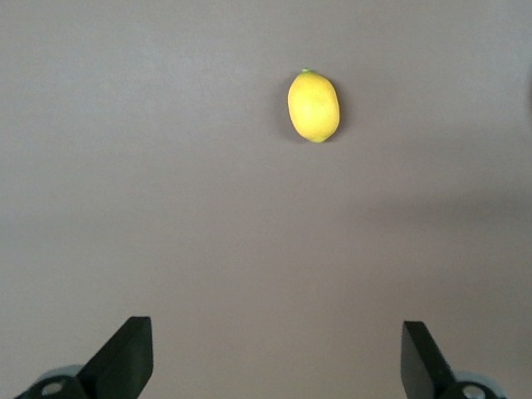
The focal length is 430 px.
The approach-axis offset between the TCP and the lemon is 36.2 cm.
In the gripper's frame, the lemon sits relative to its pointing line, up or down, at 11.9 cm up.
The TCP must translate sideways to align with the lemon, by 2.2 cm to the right.
